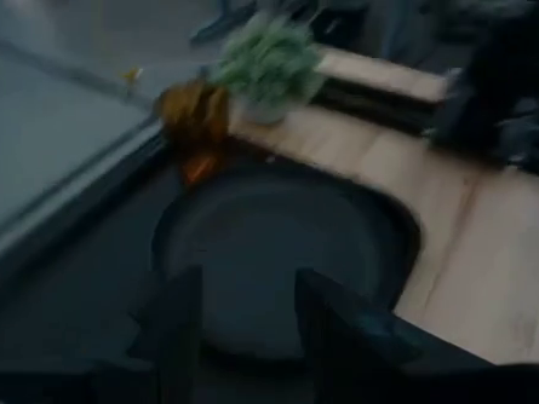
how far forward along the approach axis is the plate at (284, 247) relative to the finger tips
Approx. 31.3 centimetres.
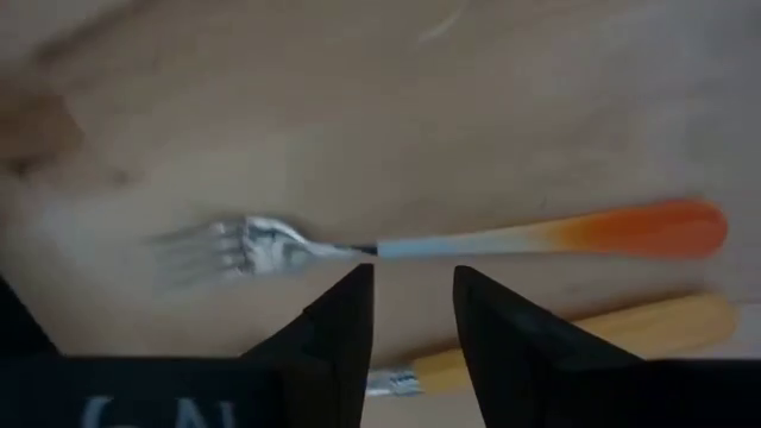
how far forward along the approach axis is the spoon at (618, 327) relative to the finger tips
Approx. 1.3 centimetres.
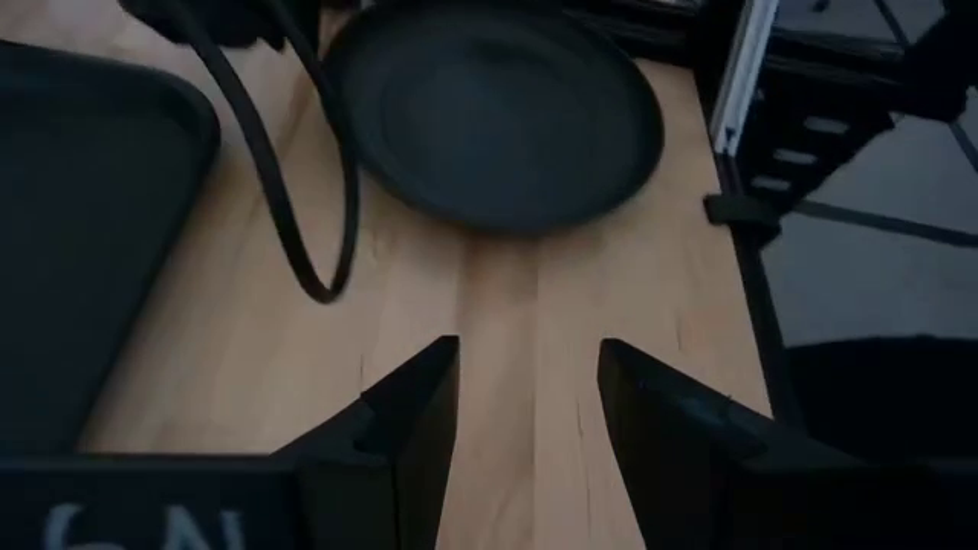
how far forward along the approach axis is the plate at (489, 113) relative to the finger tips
Approx. 30.5 centimetres.
